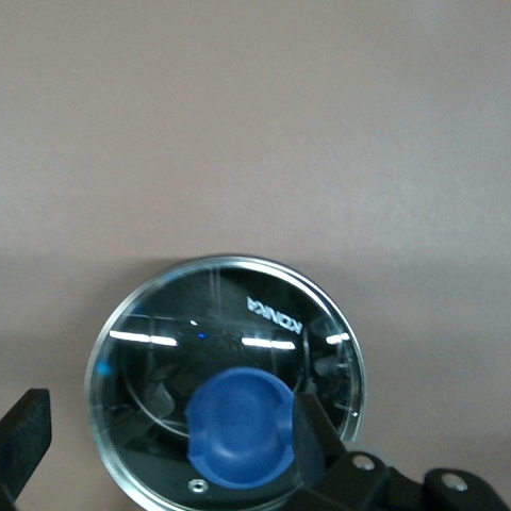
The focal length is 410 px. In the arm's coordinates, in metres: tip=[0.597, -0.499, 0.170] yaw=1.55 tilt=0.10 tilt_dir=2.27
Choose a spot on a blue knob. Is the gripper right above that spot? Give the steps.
Blue knob: pixel (242, 428)
Where the gripper would land: (171, 350)
Offset right in the picture ≈ 0.035 m
Offset up in the picture ≈ -0.024 m
Picture right, in the arm's axes = (cos(yaw), sin(yaw)) = (cos(1.55), sin(1.55)) = (0.021, 1.000)
Picture up, in the arm's axes = (-sin(yaw), cos(yaw)) = (-1.000, 0.021)
Move = offset right × picture right + offset up × picture up = 0.035 × (0.021, 1.000) + (-0.024) × (-1.000, 0.021) = (0.025, 0.034) m
New position = tip + move = (0.597, -0.499) + (0.025, 0.034) = (0.622, -0.465) m
Length of the move = √(0.025² + 0.034²) = 0.042 m
Lined up (within 0.02 m)? 0.042 ≥ 0.02, so no
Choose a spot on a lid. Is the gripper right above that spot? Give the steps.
Lid: pixel (174, 351)
Where the gripper would land: (171, 350)
Offset right in the picture ≈ 0.001 m
Offset up in the picture ≈ -0.001 m
Picture right, in the arm's axes = (cos(yaw), sin(yaw)) = (cos(1.55), sin(1.55)) = (0.021, 1.000)
Picture up, in the arm's axes = (-sin(yaw), cos(yaw)) = (-1.000, 0.021)
Move = offset right × picture right + offset up × picture up = 0.001 × (0.021, 1.000) + (-0.001) × (-1.000, 0.021) = (0.001, 0.001) m
New position = tip + move = (0.597, -0.499) + (0.001, 0.001) = (0.598, -0.498) m
Length of the move = √(0.001² + 0.001²) = 0.001 m
Lined up (within 0.02 m)? 0.001 < 0.02, so yes
